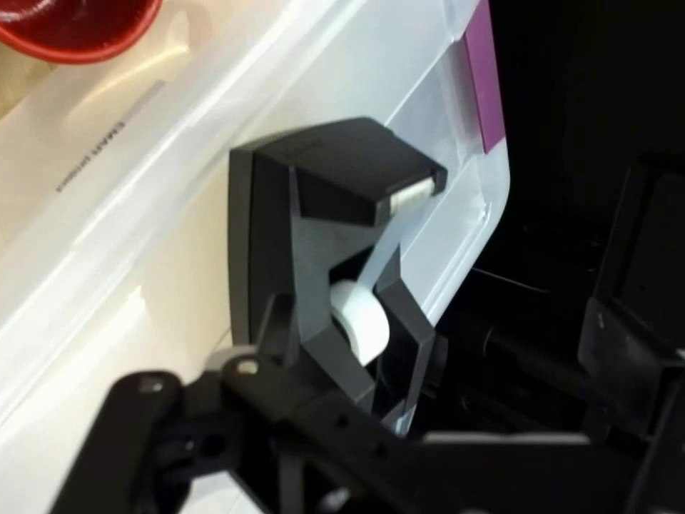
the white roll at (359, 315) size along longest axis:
3.6cm
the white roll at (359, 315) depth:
20.8cm
